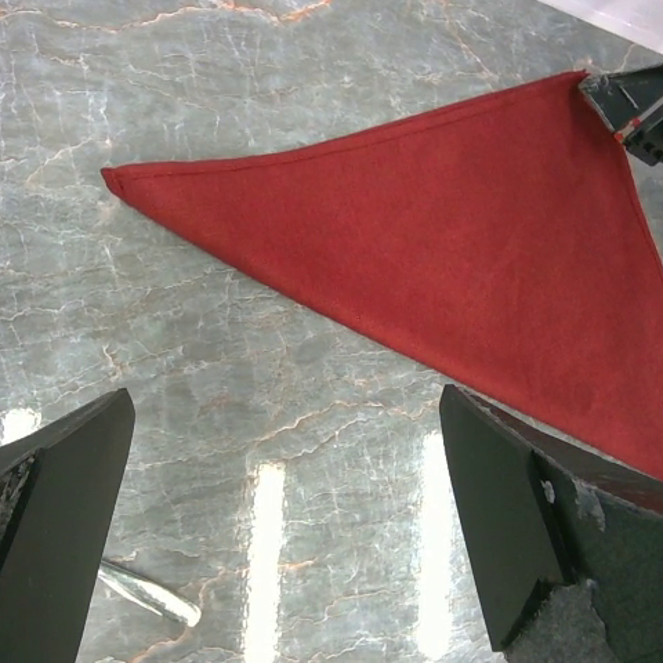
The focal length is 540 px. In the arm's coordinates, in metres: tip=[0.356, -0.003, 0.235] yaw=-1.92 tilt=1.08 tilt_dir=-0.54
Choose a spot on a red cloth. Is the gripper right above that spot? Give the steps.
Red cloth: at (471, 234)
Where the gripper would land: (176, 416)
Gap right in the picture ~ 0.242 m
Gap up in the picture ~ 0.152 m
Picture right, in the arm's axes = (cos(yaw), sin(yaw)) = (cos(-1.92), sin(-1.92)) = (-0.342, -0.940)
Picture up, in the arm's axes = (-sin(yaw), cos(yaw)) = (0.940, -0.342)
Move = gap right * picture right + gap up * picture up = 0.242 * (-0.342, -0.940) + 0.152 * (0.940, -0.342) = (0.060, -0.279) m
Target = tip + move = (0.356, -0.003) + (0.060, -0.279) = (0.416, -0.282) m
Length of the move = sqrt(0.060**2 + (-0.279)**2) = 0.285 m
Lined up (within 0.02 m)? 0.285 >= 0.02, so no
